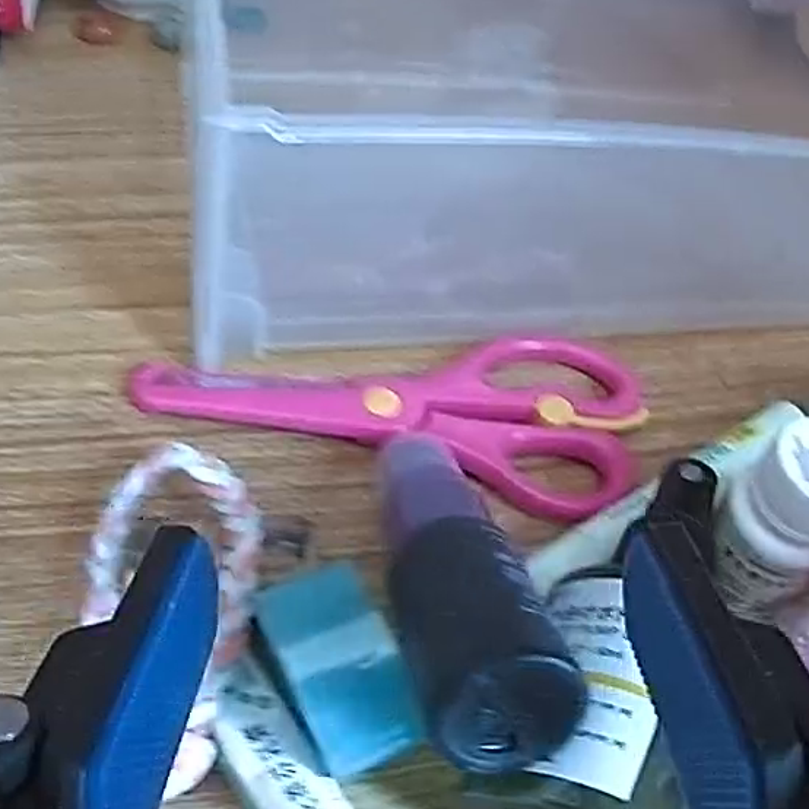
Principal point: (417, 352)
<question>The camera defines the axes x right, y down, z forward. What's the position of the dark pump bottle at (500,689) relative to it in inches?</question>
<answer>(0.5, 2.2, 4.9)</answer>
